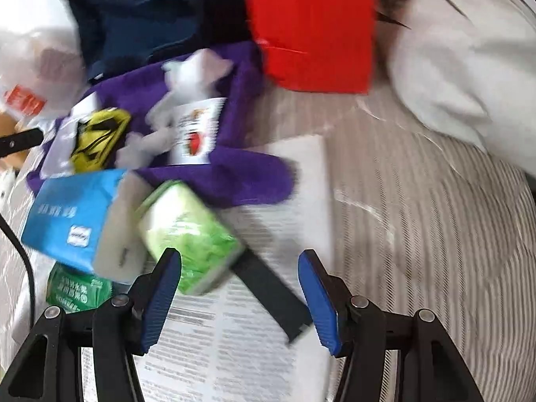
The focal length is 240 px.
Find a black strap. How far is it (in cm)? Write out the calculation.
Location: (270, 298)
Edges: (259, 303), (285, 283)
Apparent size = √((285 − 259)² + (303 − 283)²) = 33 px
Actual size ≈ 2.2 cm
Depth = focal length × actual size ÷ apparent size = 240 × 2.2 ÷ 33 = 16.0 cm
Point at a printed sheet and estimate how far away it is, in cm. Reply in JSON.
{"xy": [235, 357], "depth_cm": 13.5}
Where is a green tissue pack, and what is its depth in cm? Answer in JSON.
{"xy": [191, 234], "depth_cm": 16.2}
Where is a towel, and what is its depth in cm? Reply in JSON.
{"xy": [235, 167], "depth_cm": 17.8}
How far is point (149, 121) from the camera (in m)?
0.274
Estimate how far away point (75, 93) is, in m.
0.411
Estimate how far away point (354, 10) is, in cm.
14.7
